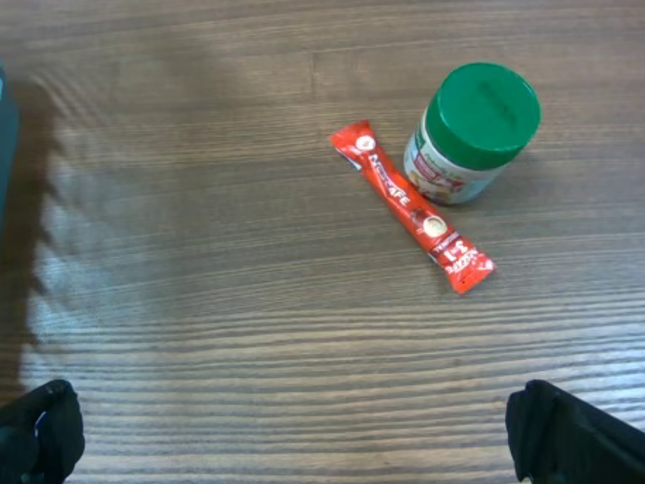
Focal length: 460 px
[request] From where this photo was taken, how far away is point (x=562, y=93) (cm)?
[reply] 40.1 cm
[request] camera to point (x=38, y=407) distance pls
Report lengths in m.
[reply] 0.079 m
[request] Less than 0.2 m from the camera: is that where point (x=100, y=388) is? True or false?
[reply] False
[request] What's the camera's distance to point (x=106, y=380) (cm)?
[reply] 29.8 cm
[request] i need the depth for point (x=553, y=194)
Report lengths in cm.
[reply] 36.9 cm
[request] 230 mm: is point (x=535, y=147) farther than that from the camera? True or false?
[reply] True
